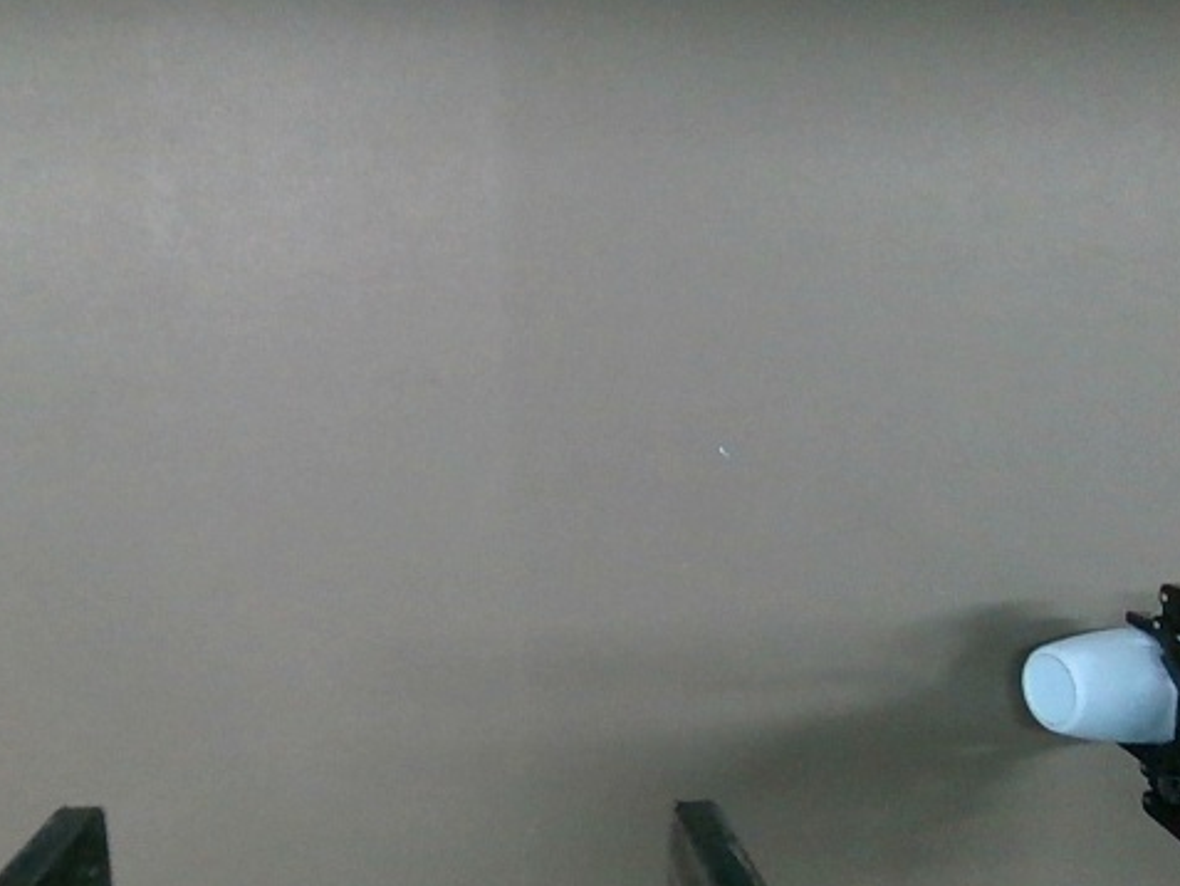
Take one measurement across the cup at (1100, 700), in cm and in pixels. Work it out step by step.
Physical span: about 6.5 cm
Edges: (1100, 632), (1100, 741)
Span in the image = 741 - 632 = 109 px
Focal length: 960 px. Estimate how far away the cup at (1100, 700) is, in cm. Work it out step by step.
Depth = focal length * physical span / span in the image = 960 * 6.5 / 109 = 57.2 cm
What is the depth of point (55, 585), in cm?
61.4
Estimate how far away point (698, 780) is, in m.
0.641
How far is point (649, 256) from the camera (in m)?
0.595
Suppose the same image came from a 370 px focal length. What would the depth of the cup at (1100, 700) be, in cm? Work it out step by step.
Depth = focal length * physical span / span in the image = 370 * 6.5 / 109 = 22.1 cm
